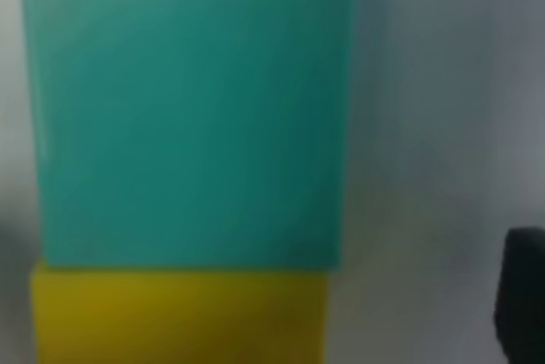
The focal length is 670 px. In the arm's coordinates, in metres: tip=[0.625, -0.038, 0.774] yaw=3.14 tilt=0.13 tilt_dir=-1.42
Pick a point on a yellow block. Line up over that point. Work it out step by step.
Yellow block: pixel (181, 314)
Going straight down, the gripper lands at: (206, 266)
Gap right in the picture ≈ -0.004 m
Gap up in the picture ≈ 0.004 m
Picture right, in the arm's axes = (cos(yaw), sin(yaw)) = (cos(3.14), sin(3.14)) = (-1.000, 0.002)
Picture up, in the arm's axes = (-sin(yaw), cos(yaw)) = (-0.002, -1.000)
Move = gap right × picture right + gap up × picture up = -0.004 × (-1.000, 0.002) + 0.004 × (-0.002, -1.000) = (0.004, -0.004) m
Target = tip + move = (0.625, -0.038) + (0.004, -0.004) = (0.629, -0.042) m
Distance to move = √(0.004² + (-0.004)²) = 0.006 m
Lined up to begin with (within 0.02 m)? 0.006 < 0.02, so yes
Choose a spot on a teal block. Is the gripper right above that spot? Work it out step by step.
Teal block: pixel (188, 103)
Going straight down, the gripper lands at: (206, 266)
Gap right in the picture ≈ -0.004 m
Gap up in the picture ≈ 0.036 m
Picture right, in the arm's axes = (cos(yaw), sin(yaw)) = (cos(3.14), sin(3.14)) = (-1.000, 0.002)
Picture up, in the arm's axes = (-sin(yaw), cos(yaw)) = (-0.002, -1.000)
Move = gap right × picture right + gap up × picture up = -0.004 × (-1.000, 0.002) + 0.036 × (-0.002, -1.000) = (0.004, -0.036) m
Target = tip + move = (0.625, -0.038) + (0.004, -0.036) = (0.629, -0.074) m
Distance to move = √(0.004² + (-0.036)²) = 0.036 m
Lined up (within 0.02 m)? 0.036 ≥ 0.02, so no
